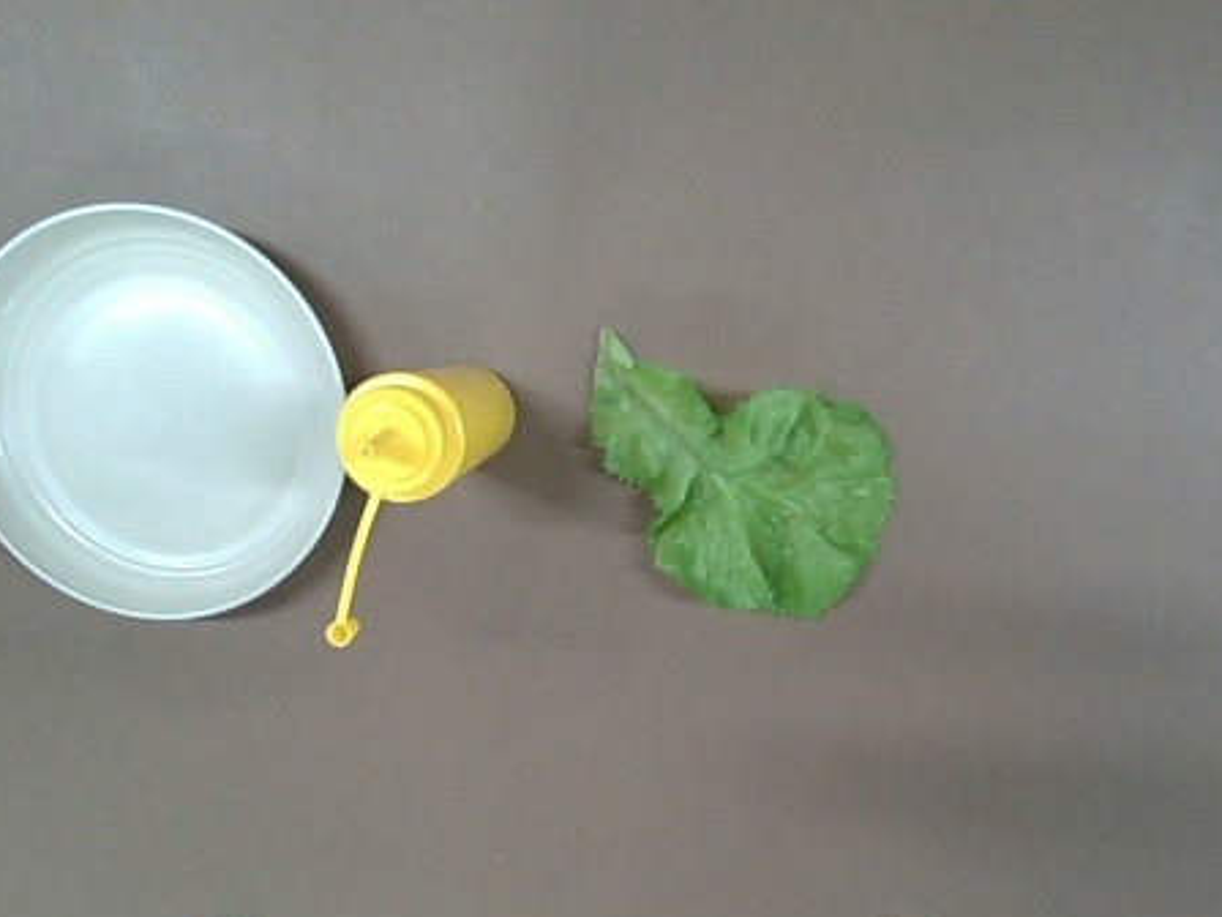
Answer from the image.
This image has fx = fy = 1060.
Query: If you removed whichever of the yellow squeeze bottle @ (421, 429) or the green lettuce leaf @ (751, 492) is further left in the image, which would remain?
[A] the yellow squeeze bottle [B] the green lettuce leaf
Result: B
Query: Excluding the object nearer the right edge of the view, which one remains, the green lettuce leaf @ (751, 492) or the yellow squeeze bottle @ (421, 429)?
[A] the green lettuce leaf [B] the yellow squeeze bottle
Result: B
